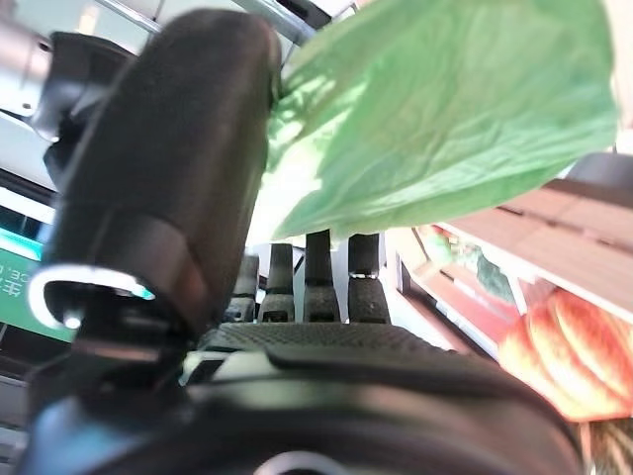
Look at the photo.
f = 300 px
<question>Depth estimate for the point at (66, 61), please. Answer in cm. No need to be exact. Return JSON.</question>
<answer>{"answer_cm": 17}</answer>
<question>I want to know how far the point at (88, 54) is from the camera. Answer in cm. No need to be exact. Return JSON.</question>
<answer>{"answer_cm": 17}</answer>
